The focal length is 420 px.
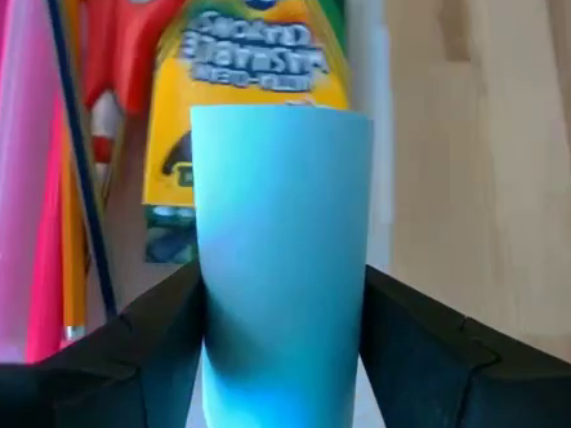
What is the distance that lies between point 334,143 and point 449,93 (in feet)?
0.48

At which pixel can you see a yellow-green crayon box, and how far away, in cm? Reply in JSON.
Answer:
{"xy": [246, 65], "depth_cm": 14.9}

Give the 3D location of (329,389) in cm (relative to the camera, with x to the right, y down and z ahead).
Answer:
(0.9, 3.6, 8.6)

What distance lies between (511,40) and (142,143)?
182 millimetres

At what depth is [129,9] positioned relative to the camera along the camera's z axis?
0.14 m

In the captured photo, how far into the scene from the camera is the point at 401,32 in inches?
7.89

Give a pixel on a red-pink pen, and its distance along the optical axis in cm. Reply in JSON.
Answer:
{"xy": [48, 254], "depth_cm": 13.4}

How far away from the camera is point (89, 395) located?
0.04m

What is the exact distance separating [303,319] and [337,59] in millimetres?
109

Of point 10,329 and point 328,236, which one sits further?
point 10,329

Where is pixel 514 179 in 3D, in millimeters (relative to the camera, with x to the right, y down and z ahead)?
(103, -16, 199)

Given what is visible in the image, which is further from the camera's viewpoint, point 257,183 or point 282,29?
point 282,29

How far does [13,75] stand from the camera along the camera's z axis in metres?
0.13

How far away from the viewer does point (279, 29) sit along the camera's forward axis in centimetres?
15.4

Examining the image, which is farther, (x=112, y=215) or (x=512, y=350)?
(x=112, y=215)

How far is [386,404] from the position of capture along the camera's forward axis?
88 mm

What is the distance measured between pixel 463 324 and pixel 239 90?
0.11 m

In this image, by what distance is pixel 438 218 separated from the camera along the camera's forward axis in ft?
0.62

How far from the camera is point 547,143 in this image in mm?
205
